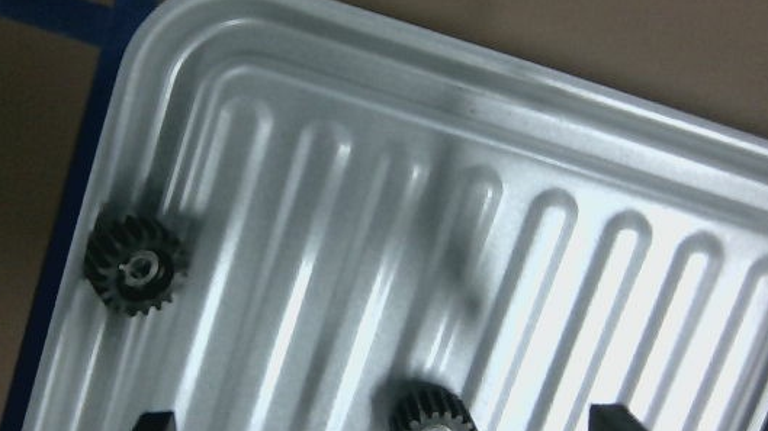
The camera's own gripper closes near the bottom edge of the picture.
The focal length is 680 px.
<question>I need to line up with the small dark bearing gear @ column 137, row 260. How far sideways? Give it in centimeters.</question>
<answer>From here, 5.6 cm left.</answer>
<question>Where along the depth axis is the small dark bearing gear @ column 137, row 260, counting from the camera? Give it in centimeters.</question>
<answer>15.7 cm, roughly.</answer>
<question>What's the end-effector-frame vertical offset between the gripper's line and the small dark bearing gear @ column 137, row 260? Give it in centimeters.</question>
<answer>Just 3.9 cm up.</answer>
